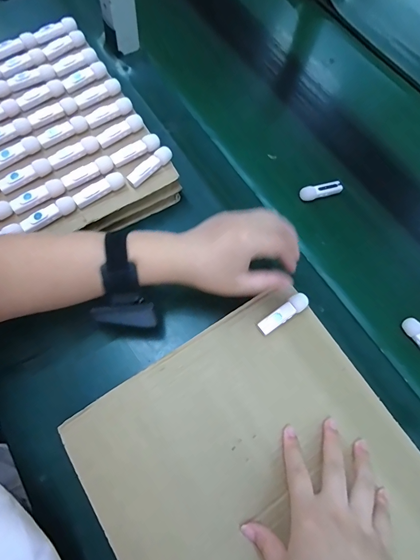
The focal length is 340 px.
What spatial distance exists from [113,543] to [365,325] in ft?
1.181

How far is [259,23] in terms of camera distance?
3.535 ft

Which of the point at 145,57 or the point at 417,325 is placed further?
the point at 145,57

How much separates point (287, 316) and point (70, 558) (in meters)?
0.325

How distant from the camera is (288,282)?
34.5cm

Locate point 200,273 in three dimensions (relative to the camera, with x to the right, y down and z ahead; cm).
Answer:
(-0.9, -0.7, 32.5)

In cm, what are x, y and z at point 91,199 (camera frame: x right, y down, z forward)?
(-14.3, -9.7, 40.4)

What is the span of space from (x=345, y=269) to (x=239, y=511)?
1.020ft

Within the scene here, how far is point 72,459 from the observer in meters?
0.324

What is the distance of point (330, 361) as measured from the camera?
0.372 m

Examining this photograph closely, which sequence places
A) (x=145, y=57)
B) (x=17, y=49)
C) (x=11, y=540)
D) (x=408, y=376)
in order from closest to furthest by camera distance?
(x=11, y=540) → (x=408, y=376) → (x=17, y=49) → (x=145, y=57)

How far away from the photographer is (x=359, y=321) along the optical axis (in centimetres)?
43.0

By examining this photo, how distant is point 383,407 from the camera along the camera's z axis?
35.6cm

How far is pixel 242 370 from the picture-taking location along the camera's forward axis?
369 millimetres

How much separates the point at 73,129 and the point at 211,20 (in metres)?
0.940

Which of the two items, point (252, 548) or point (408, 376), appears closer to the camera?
point (252, 548)

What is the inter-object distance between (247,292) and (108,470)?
220mm

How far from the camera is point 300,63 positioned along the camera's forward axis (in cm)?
73.9

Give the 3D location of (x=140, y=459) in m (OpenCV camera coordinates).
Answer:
(-0.069, 0.179, 0.333)

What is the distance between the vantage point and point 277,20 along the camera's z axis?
1047 mm

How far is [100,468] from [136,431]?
4.5cm

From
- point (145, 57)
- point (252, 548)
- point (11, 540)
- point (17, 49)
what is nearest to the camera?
point (11, 540)

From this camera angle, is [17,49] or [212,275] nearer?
[212,275]
